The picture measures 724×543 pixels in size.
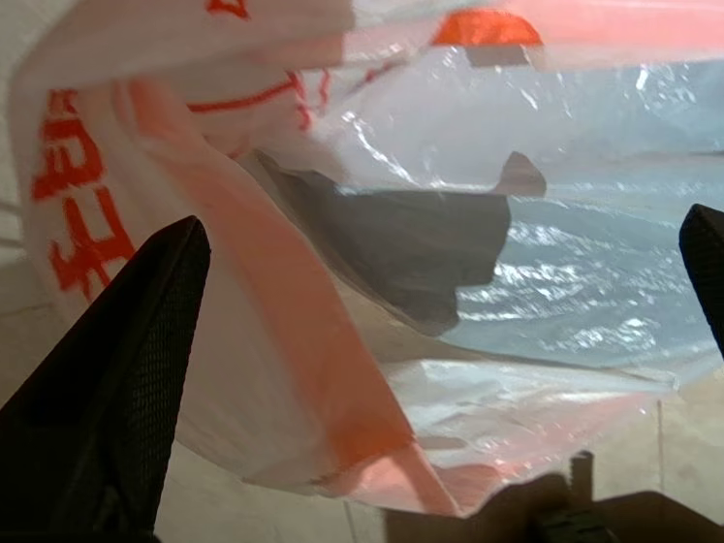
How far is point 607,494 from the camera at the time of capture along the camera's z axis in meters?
0.634

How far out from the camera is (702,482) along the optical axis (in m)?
0.643

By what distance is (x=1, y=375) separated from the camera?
516 millimetres

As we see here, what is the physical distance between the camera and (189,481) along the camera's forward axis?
1.895 ft

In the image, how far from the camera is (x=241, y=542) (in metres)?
0.605

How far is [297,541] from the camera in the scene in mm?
612

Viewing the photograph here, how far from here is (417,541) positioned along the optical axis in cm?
62.8

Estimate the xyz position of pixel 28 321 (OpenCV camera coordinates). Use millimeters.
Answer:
(-264, 39, 508)

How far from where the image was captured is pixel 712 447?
2.063ft

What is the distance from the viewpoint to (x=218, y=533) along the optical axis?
599 mm
